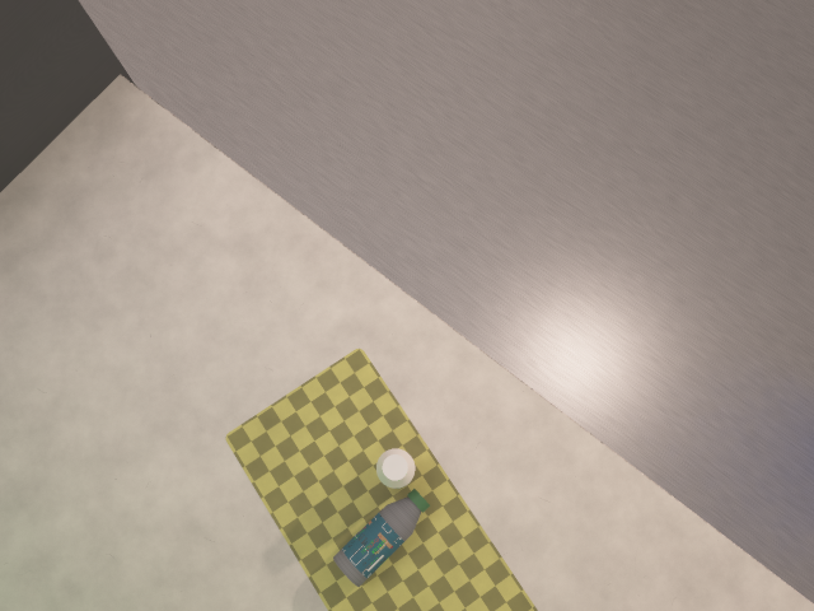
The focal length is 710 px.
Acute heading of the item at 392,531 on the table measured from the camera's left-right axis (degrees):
43
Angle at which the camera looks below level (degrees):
75
